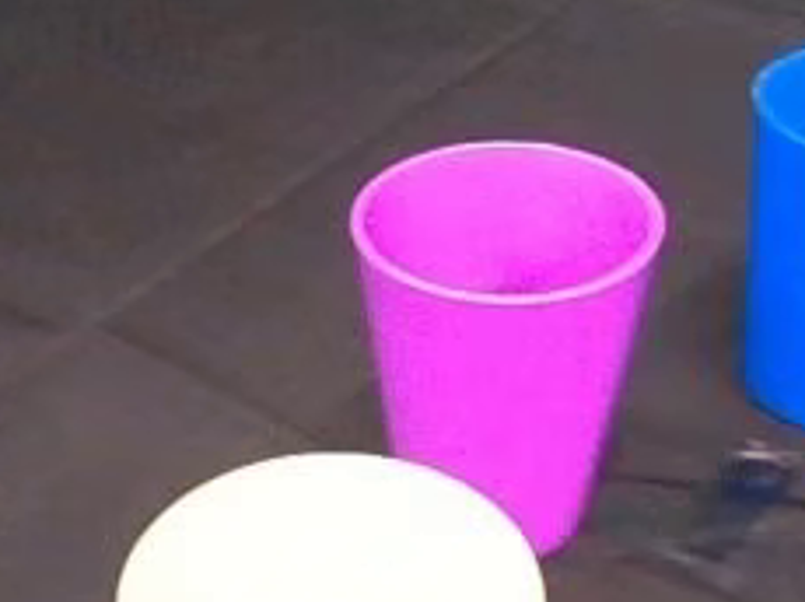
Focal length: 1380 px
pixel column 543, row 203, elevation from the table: 69 mm
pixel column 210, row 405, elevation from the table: 0 mm
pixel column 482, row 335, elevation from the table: 73 mm
